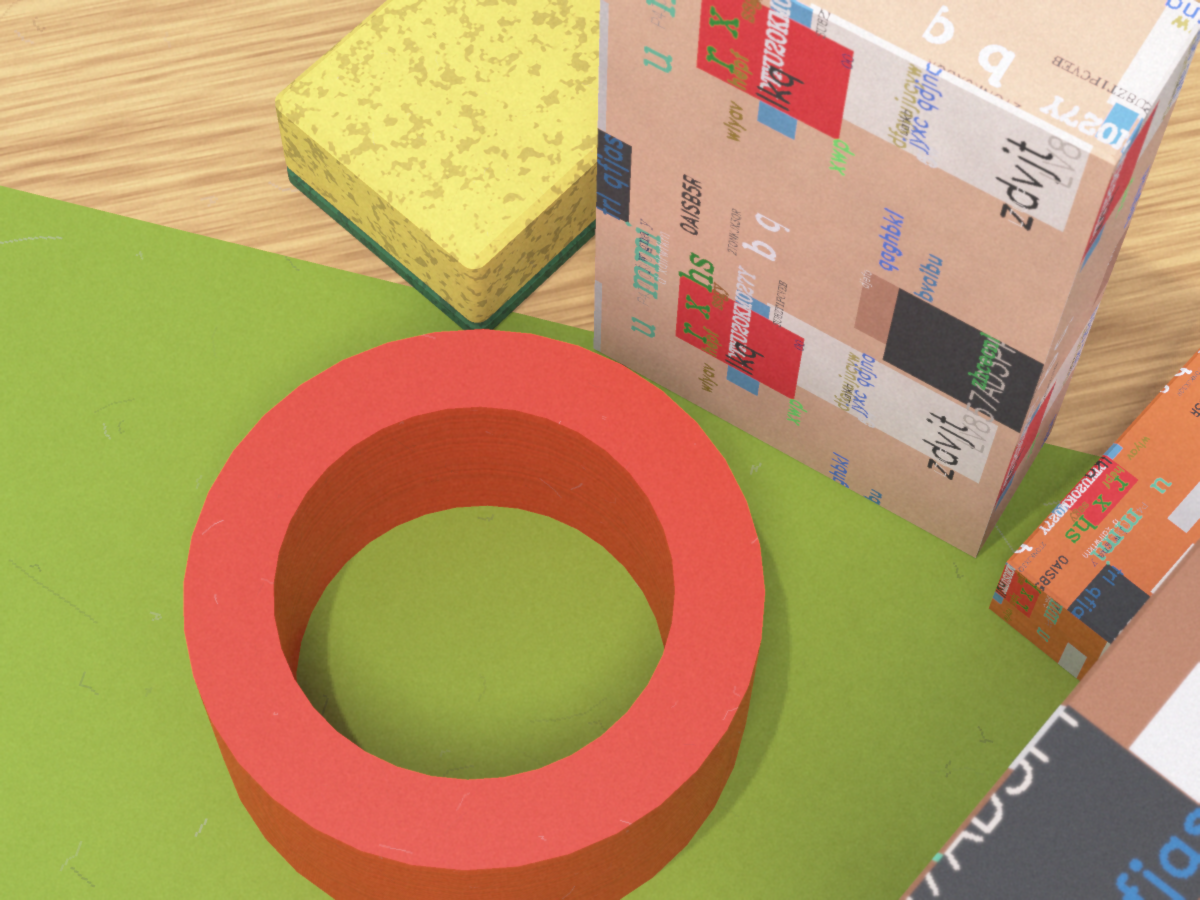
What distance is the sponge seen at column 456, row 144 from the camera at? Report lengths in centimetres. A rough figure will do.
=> ~57 cm
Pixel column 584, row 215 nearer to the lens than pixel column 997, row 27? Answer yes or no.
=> No
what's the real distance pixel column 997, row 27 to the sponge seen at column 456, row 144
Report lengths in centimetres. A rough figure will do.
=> ~17 cm
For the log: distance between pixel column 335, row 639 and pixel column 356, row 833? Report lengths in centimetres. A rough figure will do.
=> ~7 cm
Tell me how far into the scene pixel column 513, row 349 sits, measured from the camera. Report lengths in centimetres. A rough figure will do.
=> ~53 cm
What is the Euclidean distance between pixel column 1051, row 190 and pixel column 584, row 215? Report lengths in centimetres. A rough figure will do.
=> ~17 cm
